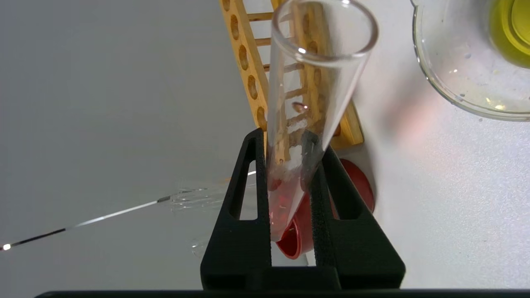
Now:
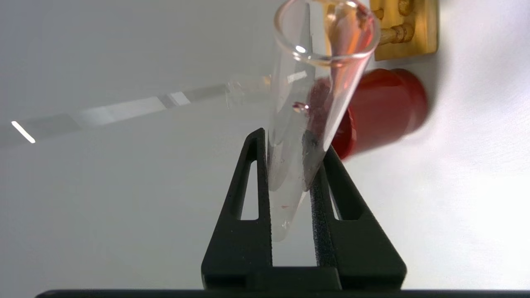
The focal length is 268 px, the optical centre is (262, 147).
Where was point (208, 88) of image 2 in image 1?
[172, 188]
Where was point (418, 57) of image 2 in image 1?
[351, 148]
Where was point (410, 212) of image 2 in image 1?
out of view
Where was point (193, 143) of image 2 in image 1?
[156, 246]
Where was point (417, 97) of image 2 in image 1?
[358, 185]
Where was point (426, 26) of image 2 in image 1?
[347, 121]
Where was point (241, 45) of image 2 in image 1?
[205, 145]
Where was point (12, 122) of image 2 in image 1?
out of view
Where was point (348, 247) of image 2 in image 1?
on the gripper
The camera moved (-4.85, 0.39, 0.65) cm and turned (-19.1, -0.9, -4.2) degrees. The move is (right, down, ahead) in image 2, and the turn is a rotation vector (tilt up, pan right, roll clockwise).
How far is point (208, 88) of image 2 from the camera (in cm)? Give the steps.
Match in image 1: (172, 188)
Lens distortion: small
Without the rotation = (172, 188) rotated by (19.1, 0.9, 4.2) degrees = (176, 91)
Disparity in x = 176 - 208 = -32 px
Pixels from centre = 176 - 262 = -86 px
Depth = (focal length × move right - pixels from centre × move ahead) / disparity = (268 × (-4.85) - (-86) × 0.65) / (-32) = (-1299.8 - (-55.9)) / (-32) = -1243.9 / (-32) = 38.9 cm
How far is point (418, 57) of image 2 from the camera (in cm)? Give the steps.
Match in image 1: (351, 148)
Lens distortion: small
Without the rotation = (351, 148) rotated by (19.1, 0.9, 4.2) degrees = (364, 62)
Disparity in x = 364 - 418 = -54 px
Pixels from centre = 364 - 262 = 102 px
Depth = (focal length × move right - pixels from centre × move ahead) / disparity = (268 × (-4.85) - 102 × 0.65) / (-54) = (-1299.8 - 66.3) / (-54) = -1366.1 / (-54) = 25.3 cm
